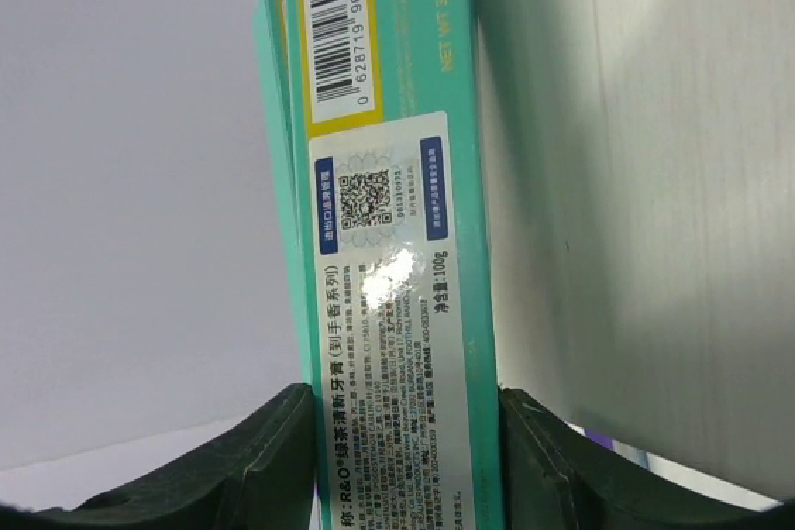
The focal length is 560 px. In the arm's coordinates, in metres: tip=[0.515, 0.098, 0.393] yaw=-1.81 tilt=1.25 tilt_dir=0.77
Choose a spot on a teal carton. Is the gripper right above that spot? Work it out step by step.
Teal carton: pixel (365, 59)
Where the gripper would land: (534, 361)
Error right in the image ≈ -0.003 m
Error up in the image ≈ 0.081 m
Image right, in the arm's axes = (cos(yaw), sin(yaw)) = (cos(-1.81), sin(-1.81)) = (-0.237, -0.972)
Image up, in the arm's axes = (-sin(yaw), cos(yaw)) = (0.972, -0.237)
Move = error right × image right + error up × image up = -0.003 × (-0.237, -0.972) + 0.081 × (0.972, -0.237) = (0.079, -0.016) m
New position = tip + move = (0.515, 0.098) + (0.079, -0.016) = (0.594, 0.082) m
Length of the move = √(0.079² + (-0.016)²) = 0.081 m
Lined up (within 0.02 m)? 0.081 ≥ 0.02, so no
